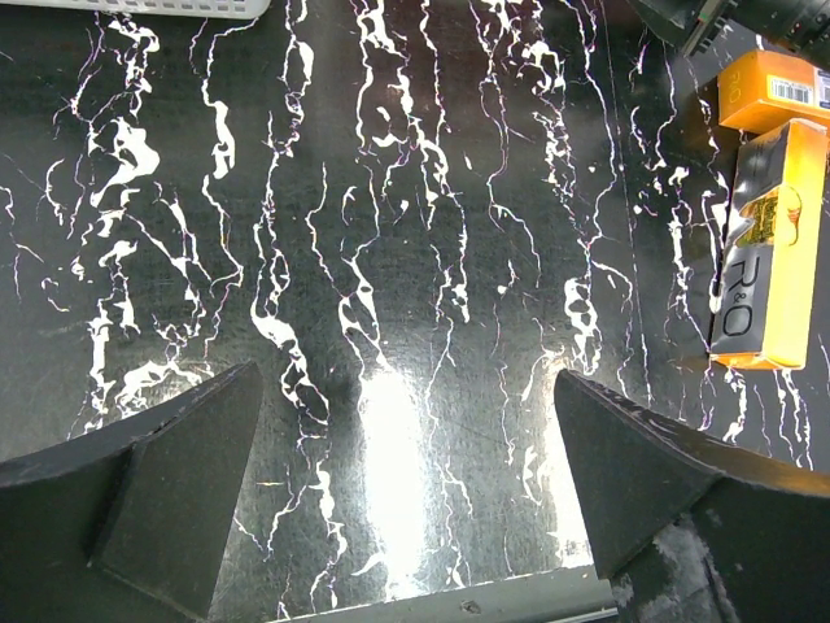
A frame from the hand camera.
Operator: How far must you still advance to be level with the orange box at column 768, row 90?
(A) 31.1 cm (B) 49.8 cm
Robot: (A)
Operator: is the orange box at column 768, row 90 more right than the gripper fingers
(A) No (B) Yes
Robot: (B)
